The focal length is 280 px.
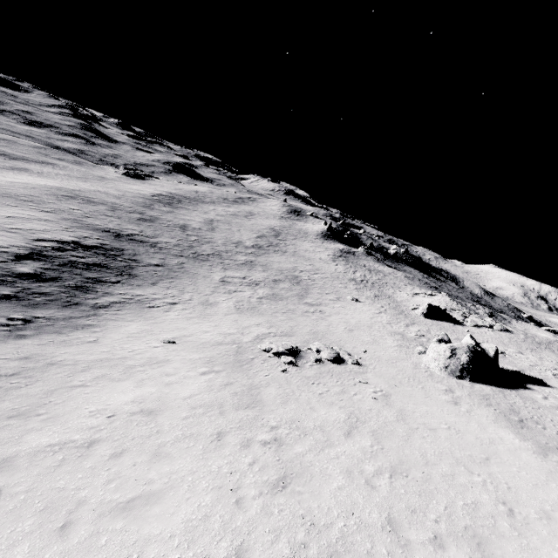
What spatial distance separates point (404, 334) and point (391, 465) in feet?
72.8

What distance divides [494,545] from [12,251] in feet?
107

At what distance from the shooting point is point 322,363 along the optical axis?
734 inches

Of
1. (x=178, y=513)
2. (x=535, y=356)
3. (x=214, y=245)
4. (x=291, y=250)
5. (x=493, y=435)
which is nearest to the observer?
(x=178, y=513)

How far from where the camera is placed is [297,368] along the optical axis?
1730 cm

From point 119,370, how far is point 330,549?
11851 mm

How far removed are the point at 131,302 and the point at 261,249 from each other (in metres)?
38.6

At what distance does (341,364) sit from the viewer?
19.0 m

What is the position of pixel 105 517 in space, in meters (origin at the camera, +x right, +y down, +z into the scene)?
(-4.39, 6.05, 7.07)

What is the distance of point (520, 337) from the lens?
120 feet

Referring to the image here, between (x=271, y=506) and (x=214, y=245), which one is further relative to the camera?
(x=214, y=245)

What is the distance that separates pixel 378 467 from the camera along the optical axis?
32.0 feet

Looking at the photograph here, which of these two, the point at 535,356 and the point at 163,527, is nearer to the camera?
the point at 163,527

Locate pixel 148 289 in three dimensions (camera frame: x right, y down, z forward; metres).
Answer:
(-12.69, 0.98, 27.16)

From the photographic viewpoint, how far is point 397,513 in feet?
26.4

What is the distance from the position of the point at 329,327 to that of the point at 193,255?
24785 mm

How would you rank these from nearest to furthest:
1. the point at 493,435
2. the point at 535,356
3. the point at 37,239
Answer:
the point at 493,435, the point at 37,239, the point at 535,356

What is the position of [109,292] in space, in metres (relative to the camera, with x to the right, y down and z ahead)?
(-14.27, 1.14, 23.48)

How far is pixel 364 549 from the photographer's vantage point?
695 centimetres

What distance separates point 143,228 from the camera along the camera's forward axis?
1811 inches

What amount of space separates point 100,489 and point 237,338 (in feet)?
43.5

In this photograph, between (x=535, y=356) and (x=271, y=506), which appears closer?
(x=271, y=506)

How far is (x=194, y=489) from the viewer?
814 centimetres
